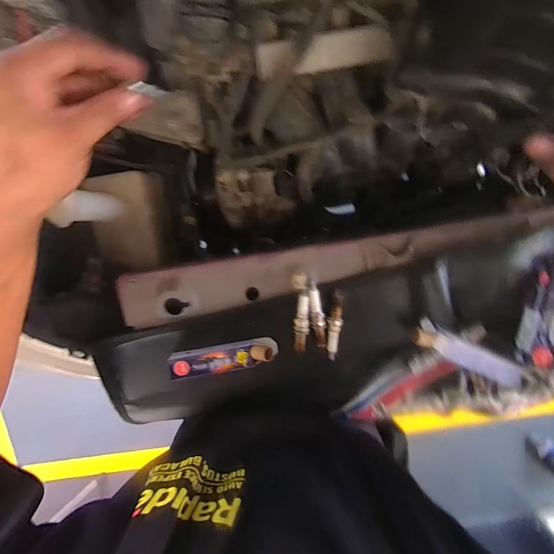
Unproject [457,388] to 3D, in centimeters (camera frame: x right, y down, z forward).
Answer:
(20.4, 12.6, 34.4)

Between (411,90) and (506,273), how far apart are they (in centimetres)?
21.8

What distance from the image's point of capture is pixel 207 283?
0.344m

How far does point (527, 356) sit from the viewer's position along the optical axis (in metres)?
0.321

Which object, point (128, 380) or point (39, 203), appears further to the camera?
point (128, 380)

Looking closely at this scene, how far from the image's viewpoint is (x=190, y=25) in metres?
0.330

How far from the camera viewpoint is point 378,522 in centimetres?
21.8

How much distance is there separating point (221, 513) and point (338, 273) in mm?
239

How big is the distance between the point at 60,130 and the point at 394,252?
0.305 m

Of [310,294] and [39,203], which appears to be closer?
[39,203]

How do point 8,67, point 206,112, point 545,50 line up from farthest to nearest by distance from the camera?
point 206,112
point 545,50
point 8,67

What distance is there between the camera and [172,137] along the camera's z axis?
425 mm

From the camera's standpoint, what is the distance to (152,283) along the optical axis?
1.108 feet

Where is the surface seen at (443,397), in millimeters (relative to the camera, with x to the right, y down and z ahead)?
(190, 138, 347)

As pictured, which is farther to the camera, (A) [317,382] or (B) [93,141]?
(A) [317,382]

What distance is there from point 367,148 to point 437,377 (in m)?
0.292

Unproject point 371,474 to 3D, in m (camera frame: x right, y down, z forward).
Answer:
(0.078, 0.163, 0.252)

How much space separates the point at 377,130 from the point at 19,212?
37.8 cm

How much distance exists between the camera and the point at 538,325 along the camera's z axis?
0.317 meters

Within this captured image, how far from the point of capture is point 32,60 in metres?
0.192

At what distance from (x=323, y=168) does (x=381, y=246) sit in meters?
0.142

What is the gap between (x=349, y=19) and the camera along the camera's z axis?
337 mm

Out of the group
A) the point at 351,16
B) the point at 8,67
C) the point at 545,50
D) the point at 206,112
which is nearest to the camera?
the point at 8,67
